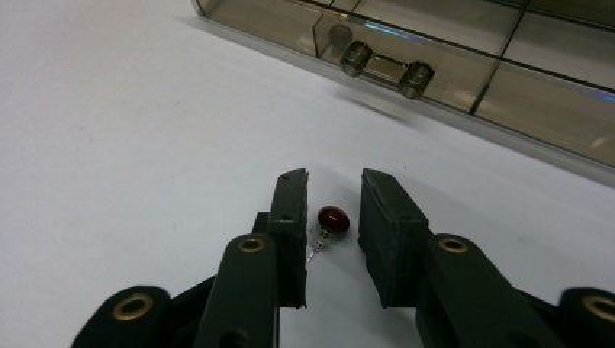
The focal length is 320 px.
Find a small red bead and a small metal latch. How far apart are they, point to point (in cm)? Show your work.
Small red bead: pixel (334, 221), depth ≈ 10.3 cm
Small metal latch: pixel (403, 76), depth ≈ 11.6 cm
Gap across the image ≈ 5.8 cm
Depth gap = 11.6 - 10.3 = 1.3 cm
Straight-line distance = √(gap across the image² + depth gap²) = √(5.8² + 1.3²) = 5.9 cm
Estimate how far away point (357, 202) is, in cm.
11.5
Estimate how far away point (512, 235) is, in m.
0.10
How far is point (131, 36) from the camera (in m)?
0.17
